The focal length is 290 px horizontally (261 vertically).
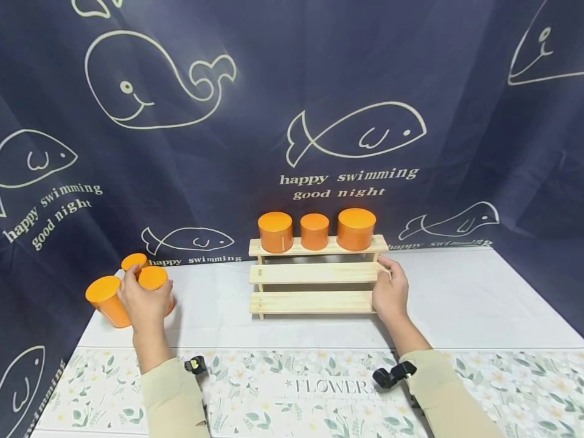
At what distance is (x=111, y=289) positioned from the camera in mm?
551

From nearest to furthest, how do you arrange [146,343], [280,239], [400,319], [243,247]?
[146,343] → [400,319] → [280,239] → [243,247]

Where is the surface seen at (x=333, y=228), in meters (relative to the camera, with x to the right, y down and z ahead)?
(0.092, 0.023, 0.669)

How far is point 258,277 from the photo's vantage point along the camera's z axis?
633 millimetres

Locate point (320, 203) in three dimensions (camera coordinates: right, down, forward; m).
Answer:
(0.060, -0.037, 0.628)

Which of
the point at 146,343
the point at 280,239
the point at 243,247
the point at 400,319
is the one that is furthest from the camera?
the point at 243,247

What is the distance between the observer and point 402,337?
1.685ft

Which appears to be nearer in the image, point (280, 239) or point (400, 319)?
point (400, 319)

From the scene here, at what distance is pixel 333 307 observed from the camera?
0.62 metres

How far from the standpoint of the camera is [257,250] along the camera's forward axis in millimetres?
648

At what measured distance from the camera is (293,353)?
1.857ft

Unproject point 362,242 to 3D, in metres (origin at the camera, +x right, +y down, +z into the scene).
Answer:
(0.146, 0.056, 0.631)

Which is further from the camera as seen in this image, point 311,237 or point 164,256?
point 164,256

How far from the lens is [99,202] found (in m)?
0.59

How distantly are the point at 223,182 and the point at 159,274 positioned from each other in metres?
0.25

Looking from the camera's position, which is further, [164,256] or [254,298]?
[164,256]

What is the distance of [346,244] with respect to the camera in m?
0.63

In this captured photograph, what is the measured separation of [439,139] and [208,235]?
50.9 cm

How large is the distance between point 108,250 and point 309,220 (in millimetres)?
522

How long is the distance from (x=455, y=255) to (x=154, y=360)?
0.73 m

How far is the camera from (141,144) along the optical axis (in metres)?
0.48

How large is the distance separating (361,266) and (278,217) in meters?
0.22

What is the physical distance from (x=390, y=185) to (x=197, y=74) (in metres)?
0.41
